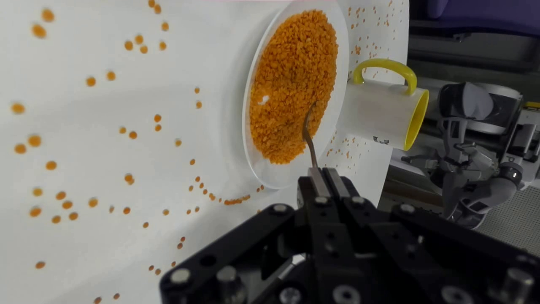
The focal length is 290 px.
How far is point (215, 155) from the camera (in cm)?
22.9
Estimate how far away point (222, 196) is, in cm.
25.2
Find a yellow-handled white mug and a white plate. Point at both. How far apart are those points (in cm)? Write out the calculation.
Yellow-handled white mug: pixel (383, 110), depth ≈ 35.6 cm
White plate: pixel (276, 175), depth ≈ 29.5 cm
Gap in the image plane ≈ 15.4 cm
Depth gap = 35.6 − 29.5 = 6.1 cm
Straight-line distance = √(gap in the image plane² + depth gap²) = √(15.4² + 6.1²) = 16.6 cm
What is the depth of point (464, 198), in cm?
117.5
